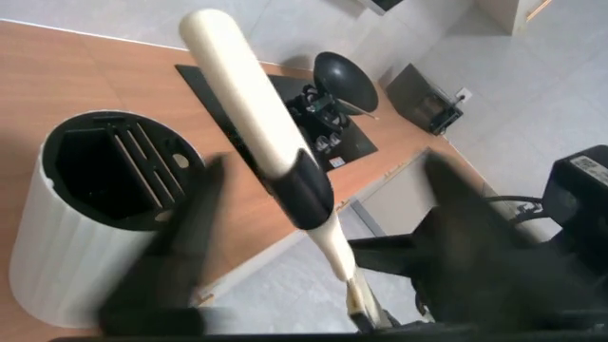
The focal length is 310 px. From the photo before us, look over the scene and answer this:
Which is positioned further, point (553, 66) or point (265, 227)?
point (553, 66)

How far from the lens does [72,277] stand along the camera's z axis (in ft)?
0.85

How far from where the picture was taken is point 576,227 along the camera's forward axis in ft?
0.59

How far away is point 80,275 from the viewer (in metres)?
0.26

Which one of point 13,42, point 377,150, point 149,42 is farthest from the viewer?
point 377,150

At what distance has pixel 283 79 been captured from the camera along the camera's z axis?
1.06 metres

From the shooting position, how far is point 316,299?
66.93 inches

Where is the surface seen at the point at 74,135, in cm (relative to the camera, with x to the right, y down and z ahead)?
(-19.1, -3.3, 25.3)

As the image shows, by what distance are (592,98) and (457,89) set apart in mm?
604

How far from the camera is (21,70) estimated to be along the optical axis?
47.2cm

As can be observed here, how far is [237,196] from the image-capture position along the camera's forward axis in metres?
0.61

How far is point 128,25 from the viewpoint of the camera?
0.67 meters

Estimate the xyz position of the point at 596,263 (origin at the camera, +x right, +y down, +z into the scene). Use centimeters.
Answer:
(16.2, 4.9, 17.0)

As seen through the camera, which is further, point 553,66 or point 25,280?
point 553,66

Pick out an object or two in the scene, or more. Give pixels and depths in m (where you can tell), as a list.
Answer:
- black hob (210, 98)
- holder (57, 237): 0.225 m

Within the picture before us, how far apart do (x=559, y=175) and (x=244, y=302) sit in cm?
144.1

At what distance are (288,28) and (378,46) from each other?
0.62 m

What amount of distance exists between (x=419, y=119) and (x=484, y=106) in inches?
15.40
